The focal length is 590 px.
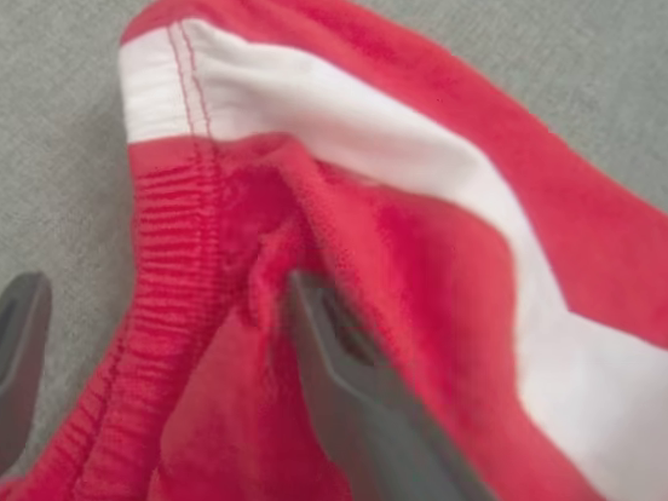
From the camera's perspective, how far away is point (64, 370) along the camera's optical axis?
4.83 inches

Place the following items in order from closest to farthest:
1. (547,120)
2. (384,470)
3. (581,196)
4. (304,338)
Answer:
(384,470), (304,338), (581,196), (547,120)

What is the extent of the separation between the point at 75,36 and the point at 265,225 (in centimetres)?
8.9

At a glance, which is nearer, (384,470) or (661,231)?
(384,470)

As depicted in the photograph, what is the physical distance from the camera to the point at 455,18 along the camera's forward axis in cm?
20.0

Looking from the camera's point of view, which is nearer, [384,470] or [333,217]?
[384,470]

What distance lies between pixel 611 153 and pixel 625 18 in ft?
0.187

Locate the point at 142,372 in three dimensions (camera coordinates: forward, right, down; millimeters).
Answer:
(110, -36, 24)

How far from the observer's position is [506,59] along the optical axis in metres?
0.201

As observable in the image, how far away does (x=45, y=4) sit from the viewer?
0.153m

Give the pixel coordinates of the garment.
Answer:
(435, 269)

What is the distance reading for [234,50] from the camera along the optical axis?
109mm

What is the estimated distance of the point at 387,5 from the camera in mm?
192

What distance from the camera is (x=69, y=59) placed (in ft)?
0.489

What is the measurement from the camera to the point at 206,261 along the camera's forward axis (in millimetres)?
110

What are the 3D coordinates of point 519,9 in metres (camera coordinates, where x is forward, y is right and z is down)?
(0.212, 0.059, -0.079)

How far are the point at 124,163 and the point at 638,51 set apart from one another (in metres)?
0.177

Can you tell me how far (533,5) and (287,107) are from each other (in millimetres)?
139
